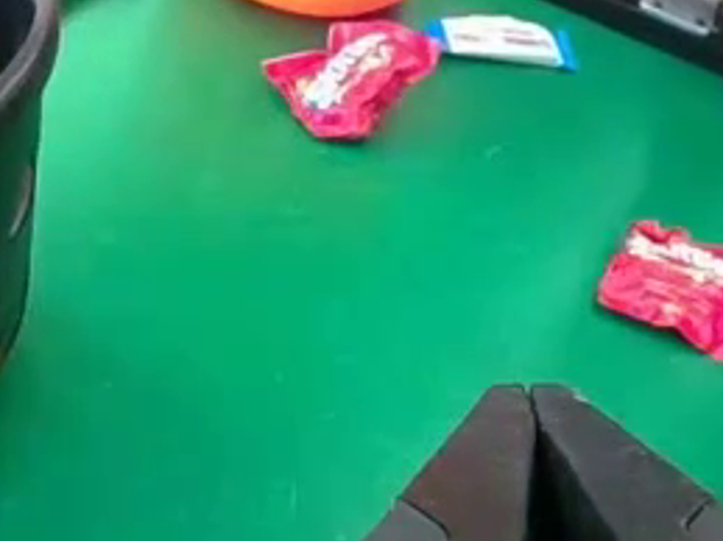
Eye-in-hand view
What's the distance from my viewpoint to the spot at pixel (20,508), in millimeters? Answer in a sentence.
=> Seen from the camera, the spot at pixel (20,508) lies at a depth of 289 millimeters.
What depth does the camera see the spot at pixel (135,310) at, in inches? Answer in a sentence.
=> The camera is separated from the spot at pixel (135,310) by 13.9 inches.
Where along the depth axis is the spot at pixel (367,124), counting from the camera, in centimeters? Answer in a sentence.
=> The camera is separated from the spot at pixel (367,124) by 44.6 centimeters.
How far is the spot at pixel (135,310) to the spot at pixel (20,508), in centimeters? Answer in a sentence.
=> The distance separating the spot at pixel (135,310) and the spot at pixel (20,508) is roughly 8.8 centimeters.
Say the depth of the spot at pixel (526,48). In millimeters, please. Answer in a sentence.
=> The spot at pixel (526,48) sits 535 millimeters from the camera.
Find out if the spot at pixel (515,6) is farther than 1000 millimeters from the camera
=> No
